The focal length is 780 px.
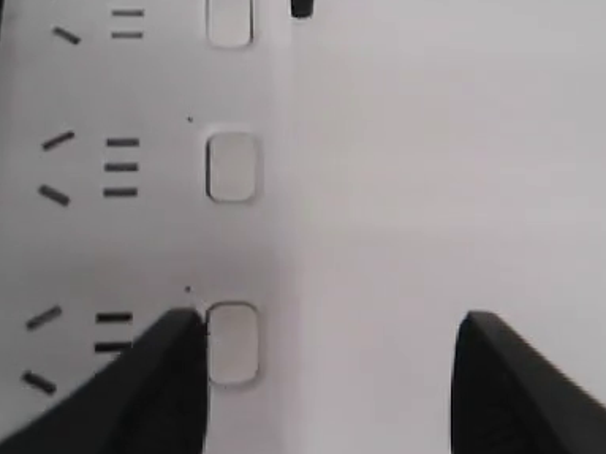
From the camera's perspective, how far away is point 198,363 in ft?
0.32

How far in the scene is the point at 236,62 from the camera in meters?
0.19

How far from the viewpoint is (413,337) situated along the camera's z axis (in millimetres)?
204

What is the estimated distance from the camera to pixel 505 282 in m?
0.21

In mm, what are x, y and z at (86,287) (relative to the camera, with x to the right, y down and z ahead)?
(-47, 13, 173)

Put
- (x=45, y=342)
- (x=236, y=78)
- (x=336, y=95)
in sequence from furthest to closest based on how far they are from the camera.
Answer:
(x=336, y=95)
(x=236, y=78)
(x=45, y=342)

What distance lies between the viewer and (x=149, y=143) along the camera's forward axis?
0.18 metres

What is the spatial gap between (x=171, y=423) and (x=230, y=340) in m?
0.09

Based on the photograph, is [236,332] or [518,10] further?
[518,10]

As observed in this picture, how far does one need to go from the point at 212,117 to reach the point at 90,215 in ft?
0.12

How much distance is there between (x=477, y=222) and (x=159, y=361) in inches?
5.32

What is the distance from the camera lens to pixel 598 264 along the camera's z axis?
214 millimetres

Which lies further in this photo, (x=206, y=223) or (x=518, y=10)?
(x=518, y=10)

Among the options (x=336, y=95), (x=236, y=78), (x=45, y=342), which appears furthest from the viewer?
(x=336, y=95)

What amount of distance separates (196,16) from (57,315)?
0.263 feet

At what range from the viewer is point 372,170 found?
0.22 metres

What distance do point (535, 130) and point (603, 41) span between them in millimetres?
39

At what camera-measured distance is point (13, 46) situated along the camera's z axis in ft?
0.62

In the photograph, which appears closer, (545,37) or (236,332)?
(236,332)

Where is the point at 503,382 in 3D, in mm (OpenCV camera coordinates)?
(24, 19, 94)

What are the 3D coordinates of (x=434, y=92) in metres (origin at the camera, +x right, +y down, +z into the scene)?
(0.038, -0.039, 0.225)

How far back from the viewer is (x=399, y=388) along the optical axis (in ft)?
0.66

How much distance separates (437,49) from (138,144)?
0.318ft
